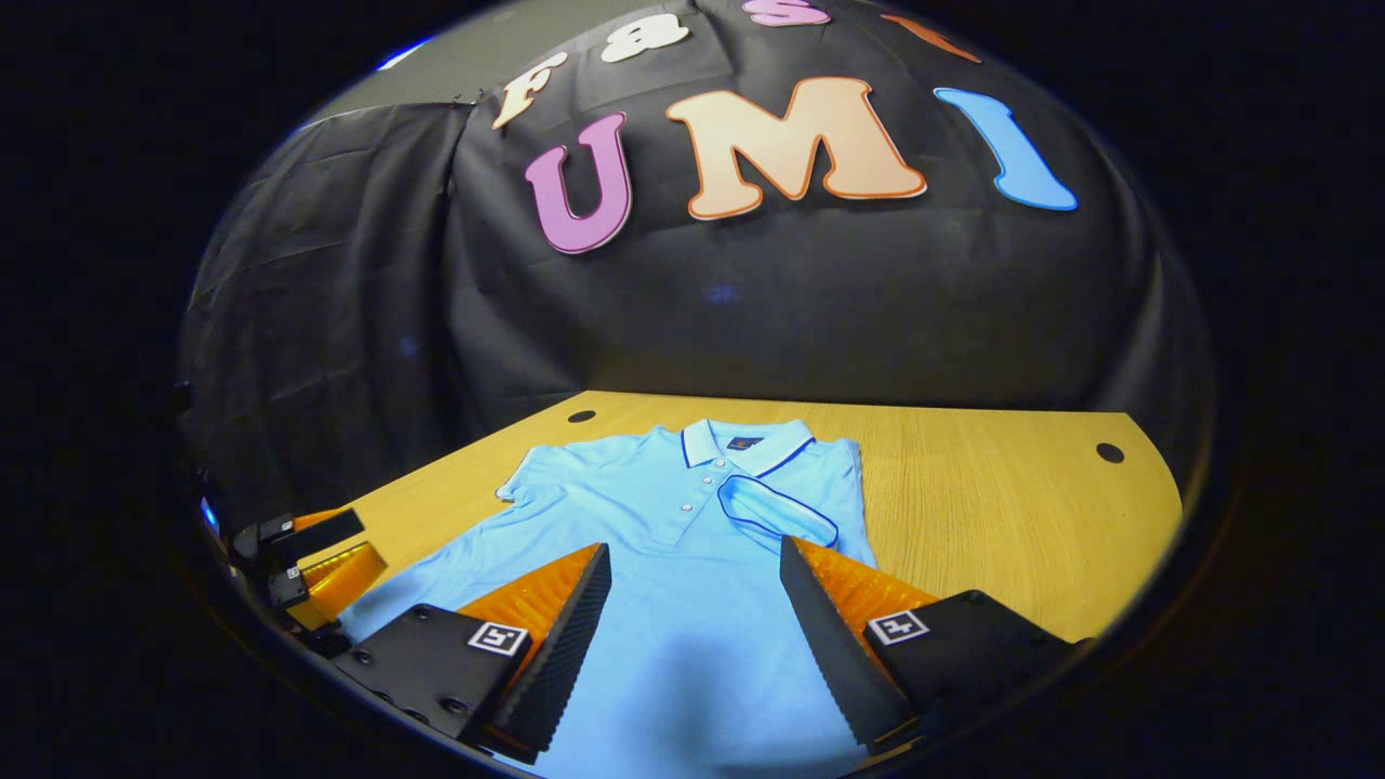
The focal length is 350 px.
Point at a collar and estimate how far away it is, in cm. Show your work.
Pixel: (786, 436)
Edges: (683, 447), (803, 448)
Apparent span = √((803 − 683)² + (448 − 447)²) = 120 px
Real span ≈ 14.9 cm
Depth = focal length × real span ÷ apparent span = 350 × 14.9 ÷ 120 = 43.5 cm
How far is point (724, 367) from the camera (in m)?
0.589
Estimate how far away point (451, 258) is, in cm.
70.4
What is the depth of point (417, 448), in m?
0.686
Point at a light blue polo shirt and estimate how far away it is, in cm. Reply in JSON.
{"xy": [699, 533], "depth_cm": 28.1}
